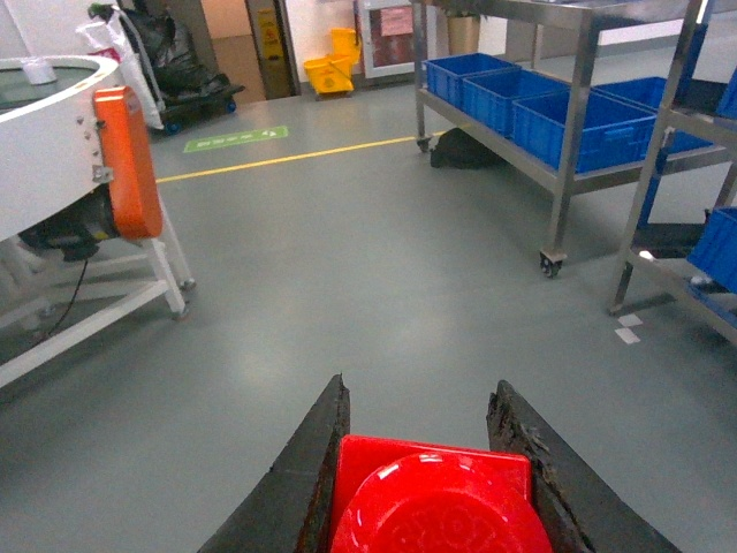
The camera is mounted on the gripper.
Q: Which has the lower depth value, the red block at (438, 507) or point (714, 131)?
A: the red block at (438, 507)
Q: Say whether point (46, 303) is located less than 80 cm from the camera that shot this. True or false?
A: false
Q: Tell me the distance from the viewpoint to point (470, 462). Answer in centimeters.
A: 7.5 cm
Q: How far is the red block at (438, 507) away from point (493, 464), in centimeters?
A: 1.7 cm
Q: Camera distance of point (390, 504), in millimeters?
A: 68 mm
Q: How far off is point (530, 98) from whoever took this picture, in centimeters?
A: 183.4 cm
